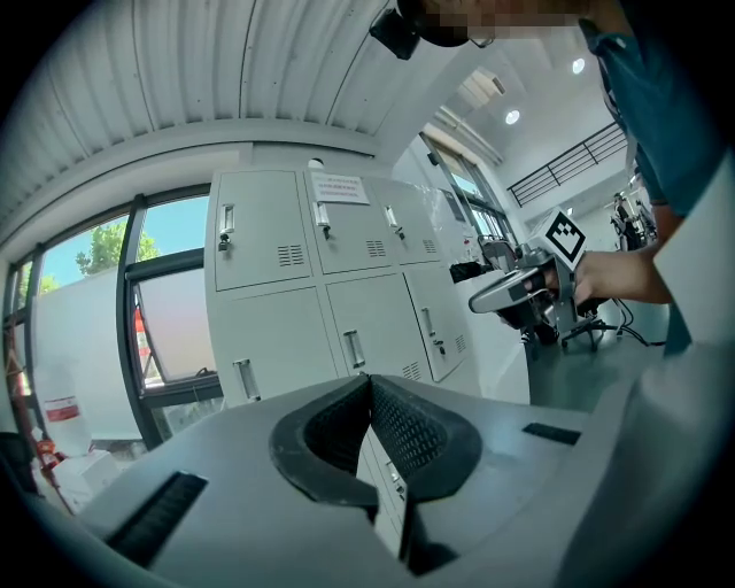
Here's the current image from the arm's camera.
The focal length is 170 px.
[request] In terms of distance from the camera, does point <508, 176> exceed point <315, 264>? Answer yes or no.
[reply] yes
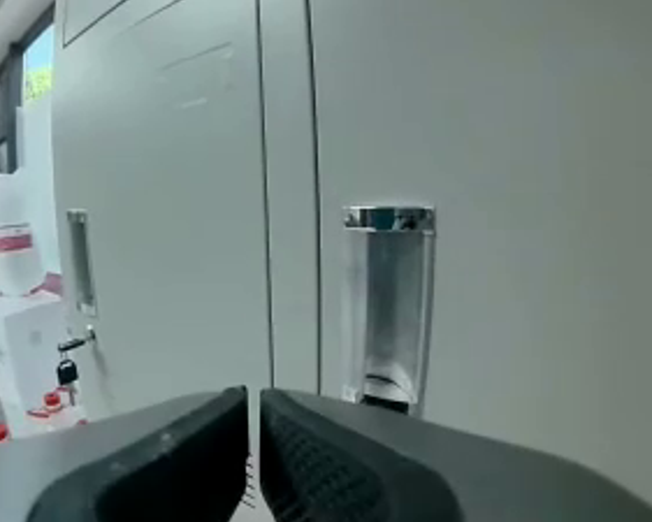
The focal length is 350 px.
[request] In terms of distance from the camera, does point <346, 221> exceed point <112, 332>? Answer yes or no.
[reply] no
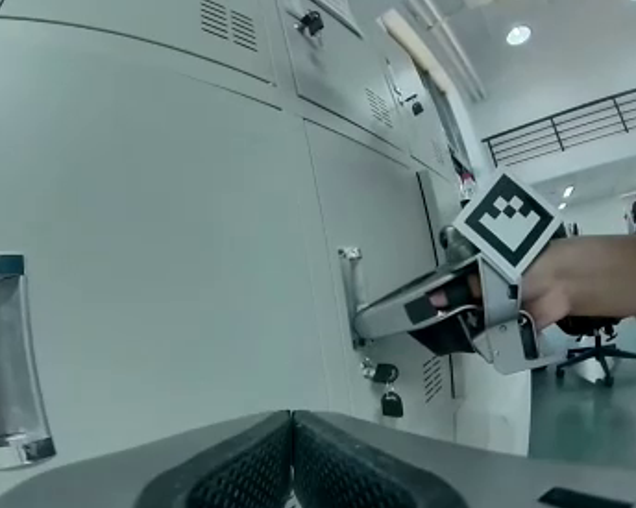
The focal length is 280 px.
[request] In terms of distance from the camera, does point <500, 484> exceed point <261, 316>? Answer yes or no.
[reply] no
